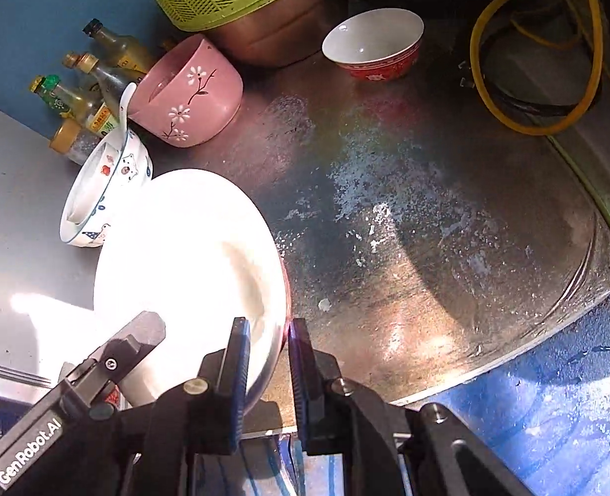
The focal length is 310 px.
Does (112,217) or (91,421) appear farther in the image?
(112,217)

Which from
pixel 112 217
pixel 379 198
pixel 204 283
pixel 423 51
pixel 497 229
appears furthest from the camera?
pixel 112 217

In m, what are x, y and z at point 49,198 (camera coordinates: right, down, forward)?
(-0.485, -0.100, 0.430)

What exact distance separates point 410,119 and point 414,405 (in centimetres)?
23.0

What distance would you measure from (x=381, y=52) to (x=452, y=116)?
4.64 inches

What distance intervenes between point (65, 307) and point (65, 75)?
424mm

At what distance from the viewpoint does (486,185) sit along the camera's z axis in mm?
196

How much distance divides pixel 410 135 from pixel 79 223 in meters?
0.422

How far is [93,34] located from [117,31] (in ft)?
0.162

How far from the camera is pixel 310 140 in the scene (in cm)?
29.6

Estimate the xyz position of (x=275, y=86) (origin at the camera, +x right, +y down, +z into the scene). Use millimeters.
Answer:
(-34, -216, 366)

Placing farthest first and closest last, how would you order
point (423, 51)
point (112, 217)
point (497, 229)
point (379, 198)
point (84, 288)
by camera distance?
point (84, 288) → point (112, 217) → point (423, 51) → point (379, 198) → point (497, 229)

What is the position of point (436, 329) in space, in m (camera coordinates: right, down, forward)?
(0.087, 0.052, 0.181)

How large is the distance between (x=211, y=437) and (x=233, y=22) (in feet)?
1.268

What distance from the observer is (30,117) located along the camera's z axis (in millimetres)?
400

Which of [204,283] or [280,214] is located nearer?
[204,283]

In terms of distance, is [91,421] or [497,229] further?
[497,229]

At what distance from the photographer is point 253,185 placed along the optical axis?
0.312 metres

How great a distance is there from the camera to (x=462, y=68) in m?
0.204

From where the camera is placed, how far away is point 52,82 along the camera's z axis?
30.6 centimetres

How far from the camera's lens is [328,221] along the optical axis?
251mm

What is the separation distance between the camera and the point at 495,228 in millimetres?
183

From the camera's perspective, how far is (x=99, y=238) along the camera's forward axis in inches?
13.40
